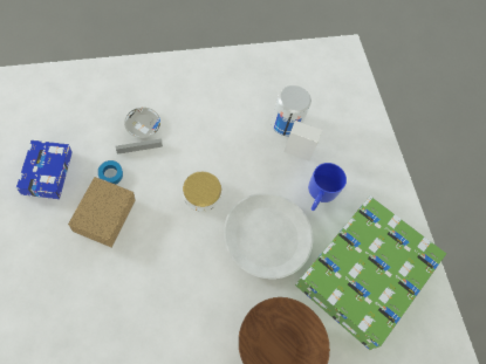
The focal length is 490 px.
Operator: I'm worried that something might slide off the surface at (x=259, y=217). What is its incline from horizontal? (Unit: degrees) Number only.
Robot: 0
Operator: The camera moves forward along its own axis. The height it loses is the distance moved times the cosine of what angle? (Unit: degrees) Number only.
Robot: 26
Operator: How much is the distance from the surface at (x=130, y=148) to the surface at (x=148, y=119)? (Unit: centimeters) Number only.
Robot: 9.4
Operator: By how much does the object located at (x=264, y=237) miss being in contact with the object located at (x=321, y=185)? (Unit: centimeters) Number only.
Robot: 1.6
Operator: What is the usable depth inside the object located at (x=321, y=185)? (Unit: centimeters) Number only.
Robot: 5.6
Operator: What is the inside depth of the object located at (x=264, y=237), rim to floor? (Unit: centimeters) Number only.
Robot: 1.6
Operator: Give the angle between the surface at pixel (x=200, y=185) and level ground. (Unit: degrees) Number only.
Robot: 0
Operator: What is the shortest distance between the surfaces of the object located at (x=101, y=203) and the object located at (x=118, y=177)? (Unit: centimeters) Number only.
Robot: 0.8
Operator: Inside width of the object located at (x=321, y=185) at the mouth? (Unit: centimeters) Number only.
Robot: 6.8
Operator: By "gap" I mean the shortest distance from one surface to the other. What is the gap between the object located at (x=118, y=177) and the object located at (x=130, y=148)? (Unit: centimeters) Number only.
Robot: 2.6
